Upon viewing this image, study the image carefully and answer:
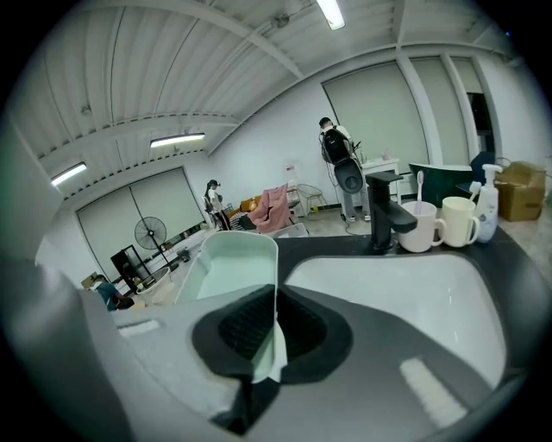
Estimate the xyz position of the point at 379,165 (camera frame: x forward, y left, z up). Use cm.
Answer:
(160.2, -157.6, 84.7)

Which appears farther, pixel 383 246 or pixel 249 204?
pixel 249 204

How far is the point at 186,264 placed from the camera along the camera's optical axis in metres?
2.735

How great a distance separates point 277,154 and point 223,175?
2305 mm

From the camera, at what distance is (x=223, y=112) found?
2453 millimetres

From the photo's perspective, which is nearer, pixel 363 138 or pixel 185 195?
pixel 363 138

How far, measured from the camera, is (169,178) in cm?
333.9

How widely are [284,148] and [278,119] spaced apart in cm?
71.7

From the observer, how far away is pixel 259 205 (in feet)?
8.197

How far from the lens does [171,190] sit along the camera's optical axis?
340.2 cm

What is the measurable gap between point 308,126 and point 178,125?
8.579 feet

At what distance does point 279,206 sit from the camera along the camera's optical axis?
2.050 m

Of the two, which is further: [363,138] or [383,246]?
[363,138]

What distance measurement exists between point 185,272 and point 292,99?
4.384m

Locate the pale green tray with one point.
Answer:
[228, 268]

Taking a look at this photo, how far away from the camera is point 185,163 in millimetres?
3648

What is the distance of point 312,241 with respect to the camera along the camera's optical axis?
475mm

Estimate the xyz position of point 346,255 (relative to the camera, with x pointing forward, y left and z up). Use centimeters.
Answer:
(33.8, -19.6, -9.8)
